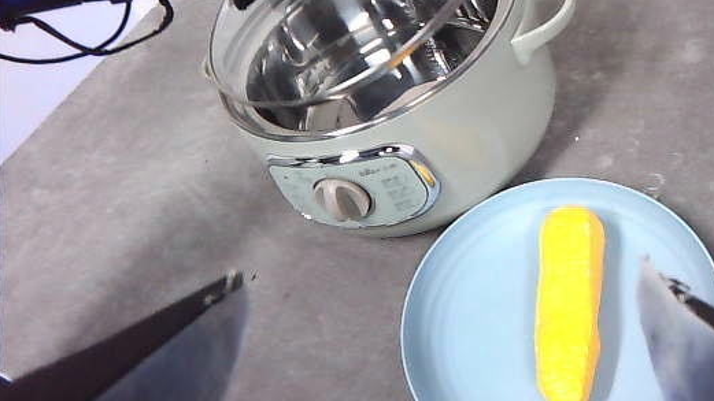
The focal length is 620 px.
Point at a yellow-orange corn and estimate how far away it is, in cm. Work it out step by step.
Location: (570, 308)
Opposite edges: (536, 311), (598, 313)
Apparent size = sqrt((598 - 536)^2 + (313 - 311)^2) = 62 px
Physical size: about 3.6 cm
Depth = focal length * physical size / apparent size = 620 * 3.6 / 62 = 36.0 cm
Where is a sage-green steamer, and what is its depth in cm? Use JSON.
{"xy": [450, 117], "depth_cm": 39.1}
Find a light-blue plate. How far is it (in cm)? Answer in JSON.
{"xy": [463, 349], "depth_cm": 40.5}
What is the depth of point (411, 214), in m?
0.426
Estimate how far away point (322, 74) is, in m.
0.525
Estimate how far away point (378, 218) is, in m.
0.427
